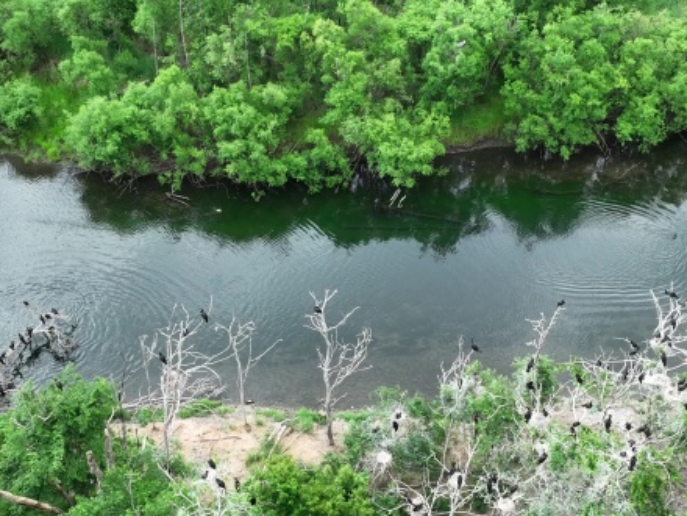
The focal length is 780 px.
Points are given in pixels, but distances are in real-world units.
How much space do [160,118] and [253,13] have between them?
661 cm

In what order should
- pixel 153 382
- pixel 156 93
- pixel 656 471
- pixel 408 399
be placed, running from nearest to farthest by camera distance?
1. pixel 656 471
2. pixel 408 399
3. pixel 153 382
4. pixel 156 93

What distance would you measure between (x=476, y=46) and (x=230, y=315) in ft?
54.0

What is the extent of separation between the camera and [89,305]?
102 ft

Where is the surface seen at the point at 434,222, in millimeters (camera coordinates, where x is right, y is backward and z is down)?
(4226, -36146, -1623)

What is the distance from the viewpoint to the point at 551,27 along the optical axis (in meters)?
35.4

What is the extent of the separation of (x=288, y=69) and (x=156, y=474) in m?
21.0

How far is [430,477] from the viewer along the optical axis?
2397cm

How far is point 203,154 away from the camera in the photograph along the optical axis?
1384 inches

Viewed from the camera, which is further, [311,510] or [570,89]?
[570,89]

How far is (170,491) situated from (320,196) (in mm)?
19275

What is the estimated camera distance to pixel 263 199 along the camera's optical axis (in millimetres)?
36803

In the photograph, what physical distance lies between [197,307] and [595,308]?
15.9 metres

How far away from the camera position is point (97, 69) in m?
36.6

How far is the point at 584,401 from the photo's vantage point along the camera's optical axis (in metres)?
23.0

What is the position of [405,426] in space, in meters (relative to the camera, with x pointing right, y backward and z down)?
(1.87, -23.51, 5.10)

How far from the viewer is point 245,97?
35.5 m

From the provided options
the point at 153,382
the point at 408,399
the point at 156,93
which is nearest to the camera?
the point at 408,399

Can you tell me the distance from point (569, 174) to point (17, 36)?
28104 millimetres

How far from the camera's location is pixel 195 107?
113ft

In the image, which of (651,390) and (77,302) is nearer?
(651,390)

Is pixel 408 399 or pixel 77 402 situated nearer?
pixel 77 402

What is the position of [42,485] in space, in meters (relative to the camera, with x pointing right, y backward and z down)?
(-8.31, -21.16, 6.28)
